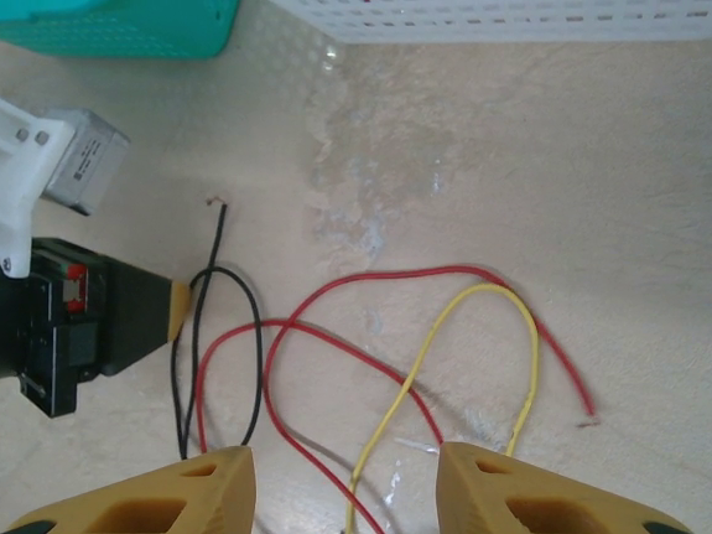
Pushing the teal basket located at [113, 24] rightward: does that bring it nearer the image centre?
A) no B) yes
B

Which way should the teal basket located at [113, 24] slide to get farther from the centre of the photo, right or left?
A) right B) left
B

